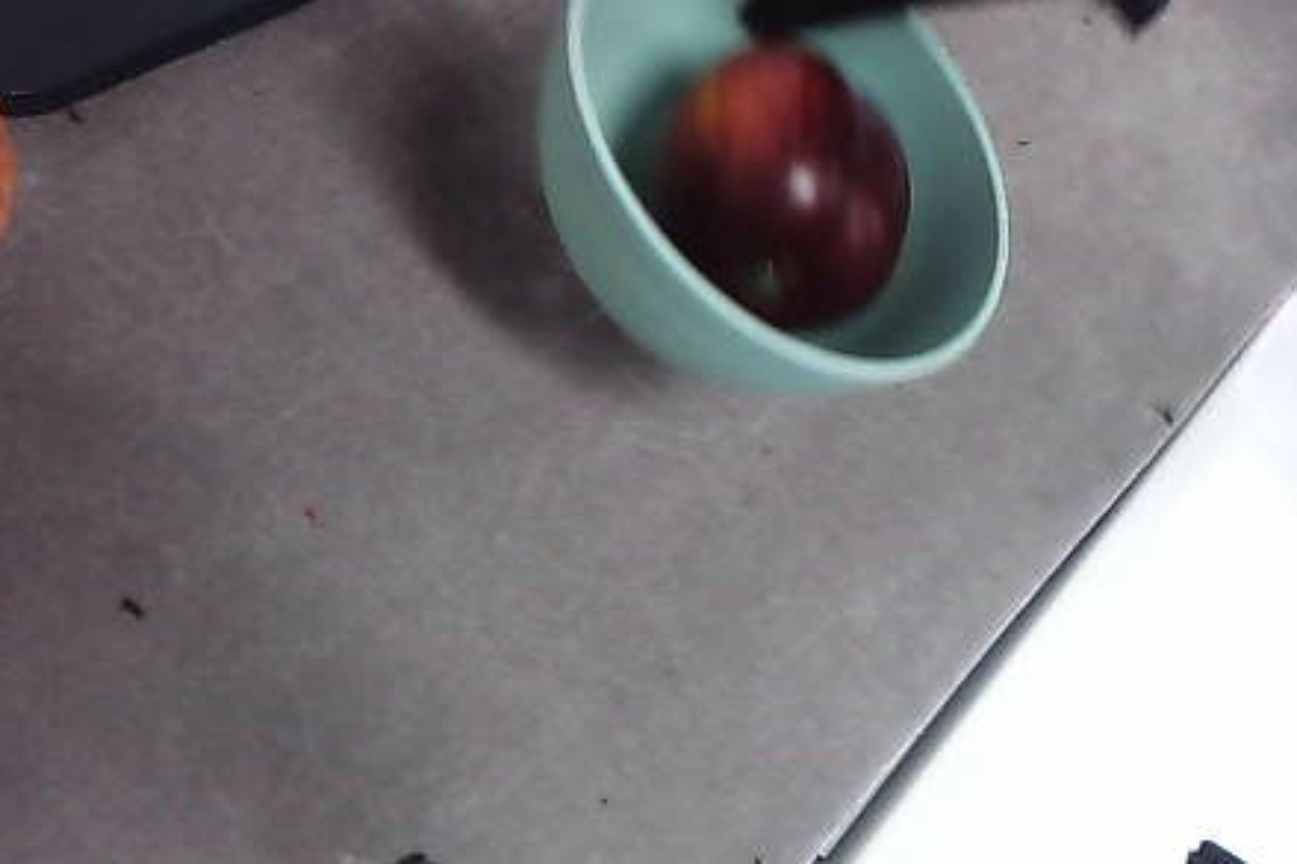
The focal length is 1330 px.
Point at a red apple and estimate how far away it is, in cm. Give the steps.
Position in the image: (785, 172)
Opposite edges: (691, 91), (882, 283)
Size in the image = √((882 − 691)² + (283 − 91)²) = 271 px
True size ≈ 6.6 cm
Depth = focal length × true size / size in the image = 1330 × 6.6 / 271 = 32.4 cm
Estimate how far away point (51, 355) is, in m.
0.298
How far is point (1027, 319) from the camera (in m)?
0.441
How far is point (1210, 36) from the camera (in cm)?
53.7
